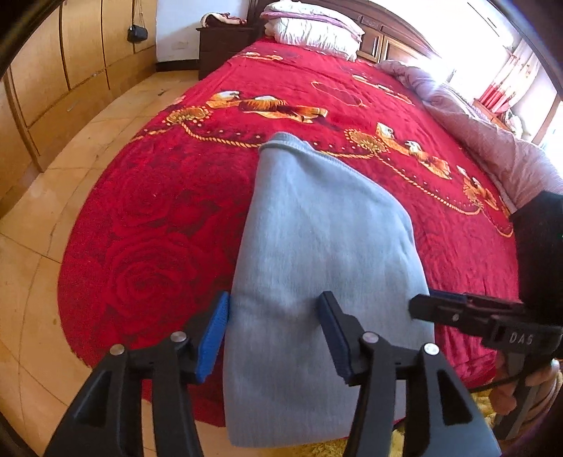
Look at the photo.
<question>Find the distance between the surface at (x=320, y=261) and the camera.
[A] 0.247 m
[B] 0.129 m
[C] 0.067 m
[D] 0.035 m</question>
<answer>B</answer>
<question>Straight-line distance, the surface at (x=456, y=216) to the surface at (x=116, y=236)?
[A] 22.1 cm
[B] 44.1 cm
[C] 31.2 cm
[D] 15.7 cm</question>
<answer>B</answer>
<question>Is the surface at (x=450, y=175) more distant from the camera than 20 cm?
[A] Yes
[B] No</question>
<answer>A</answer>
